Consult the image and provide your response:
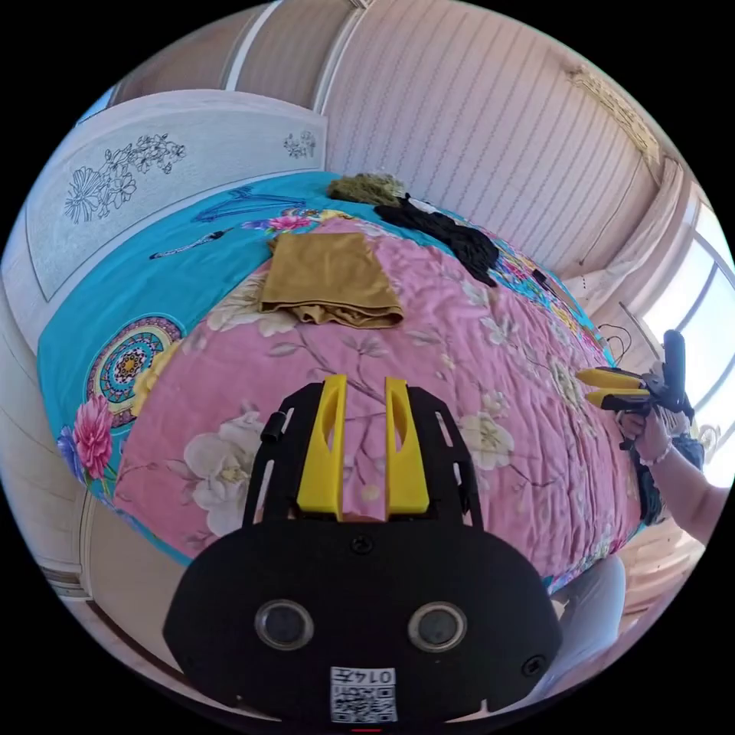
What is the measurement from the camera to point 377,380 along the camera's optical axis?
0.27 meters

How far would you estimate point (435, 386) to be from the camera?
0.29 m

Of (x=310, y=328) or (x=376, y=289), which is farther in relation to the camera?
(x=376, y=289)

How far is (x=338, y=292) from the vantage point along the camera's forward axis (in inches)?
12.50

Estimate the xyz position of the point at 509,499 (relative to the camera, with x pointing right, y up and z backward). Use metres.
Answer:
(0.192, -0.170, -0.229)

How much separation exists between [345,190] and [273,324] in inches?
36.14

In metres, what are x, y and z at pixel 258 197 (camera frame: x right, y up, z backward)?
(-0.444, 0.711, -0.616)

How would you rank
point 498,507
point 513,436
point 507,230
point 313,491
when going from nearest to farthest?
point 313,491 → point 498,507 → point 513,436 → point 507,230

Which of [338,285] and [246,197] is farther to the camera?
[246,197]

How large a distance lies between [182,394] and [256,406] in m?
0.10

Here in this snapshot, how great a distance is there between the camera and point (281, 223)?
515mm

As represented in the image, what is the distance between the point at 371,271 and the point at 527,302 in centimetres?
67.3

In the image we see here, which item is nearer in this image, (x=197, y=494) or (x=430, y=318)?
(x=197, y=494)

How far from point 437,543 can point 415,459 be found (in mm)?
33

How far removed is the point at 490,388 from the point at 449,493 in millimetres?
317

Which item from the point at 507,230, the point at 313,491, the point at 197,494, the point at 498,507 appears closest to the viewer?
the point at 313,491

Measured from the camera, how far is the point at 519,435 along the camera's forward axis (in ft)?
0.96

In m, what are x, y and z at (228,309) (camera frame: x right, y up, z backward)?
(-0.211, 0.098, -0.275)

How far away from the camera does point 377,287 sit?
345 millimetres

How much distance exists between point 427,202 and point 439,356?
1710 mm

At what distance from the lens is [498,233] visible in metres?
1.40

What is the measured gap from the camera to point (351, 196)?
2.579ft

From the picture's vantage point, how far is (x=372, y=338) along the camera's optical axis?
31.8 centimetres
